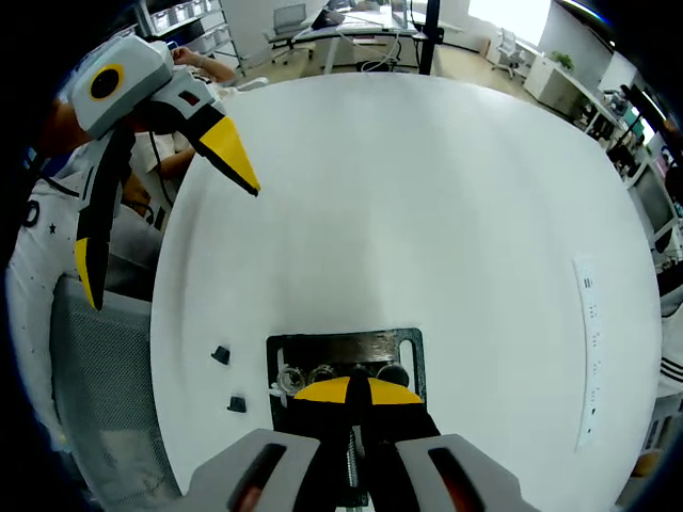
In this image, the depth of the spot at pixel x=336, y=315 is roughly 20.1 cm.
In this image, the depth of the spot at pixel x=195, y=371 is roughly 18.6 cm.
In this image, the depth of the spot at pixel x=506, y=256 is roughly 21.1 cm.
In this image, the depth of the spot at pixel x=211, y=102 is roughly 8.8 cm.
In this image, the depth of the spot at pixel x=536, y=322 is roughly 18.6 cm.
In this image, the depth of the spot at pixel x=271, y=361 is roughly 18.5 cm.
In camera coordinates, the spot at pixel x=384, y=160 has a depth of 25.5 cm.
